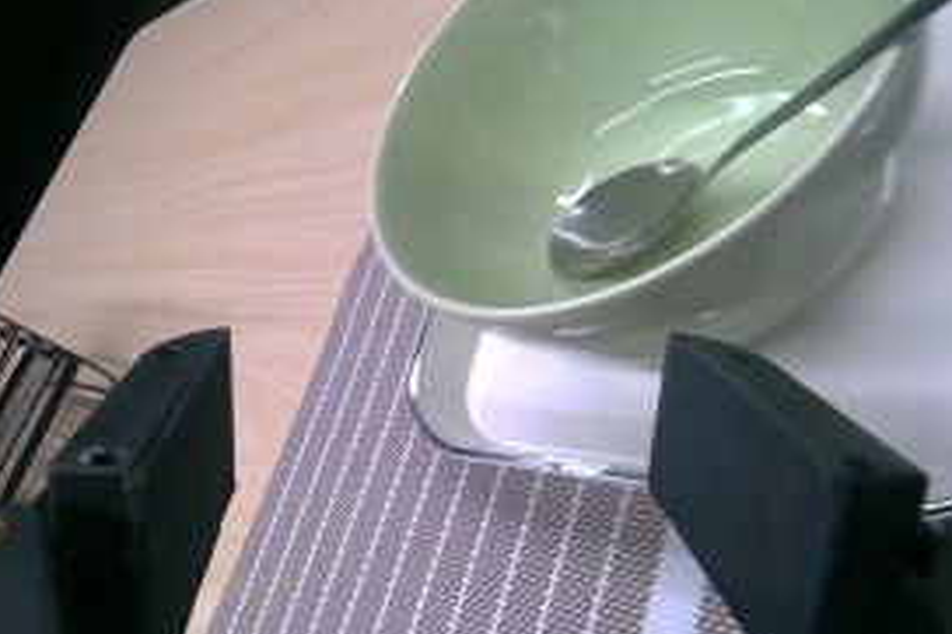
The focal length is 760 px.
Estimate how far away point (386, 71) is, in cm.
36.8
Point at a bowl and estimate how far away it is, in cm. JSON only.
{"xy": [656, 15], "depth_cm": 19.9}
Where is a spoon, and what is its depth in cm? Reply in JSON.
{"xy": [631, 204], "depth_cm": 20.2}
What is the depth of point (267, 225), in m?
0.379
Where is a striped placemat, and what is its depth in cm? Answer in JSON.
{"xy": [470, 600], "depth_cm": 20.2}
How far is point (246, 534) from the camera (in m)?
0.280
